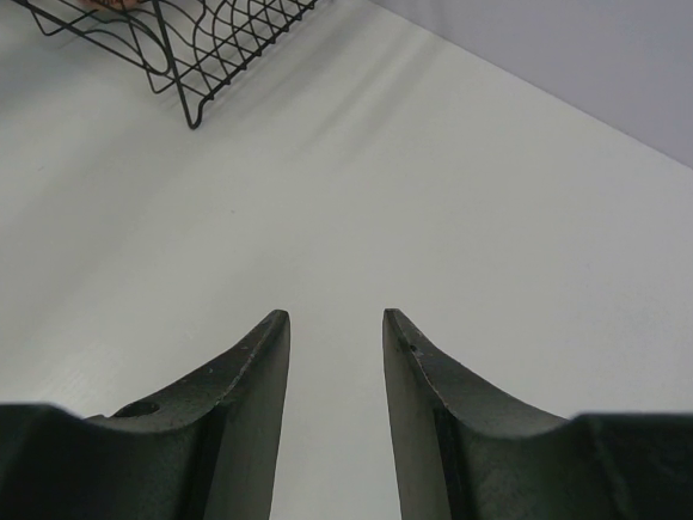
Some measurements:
Q1. Give me the range from the camera to pixel (348,48).
A) 11.6 in
B) 21.1 in
A1. B

Q2. Give me the range from the camera to pixel (336,210).
A) 9.9 in
B) 5.9 in
C) 16.5 in
A2. C

Q3. Give me the range from the camera to pixel (310,240).
A) 61.7 in
B) 15.8 in
C) 24.9 in
D) 39.2 in
A3. B

Q4. Give me the range from the camera to pixel (209,398).
A) 1.6 in
B) 12.6 in
C) 3.2 in
D) 6.3 in
A4. C

Q5. Give me the range from the camera to pixel (625,73).
A) 9.4 in
B) 18.8 in
C) 4.7 in
A5. B

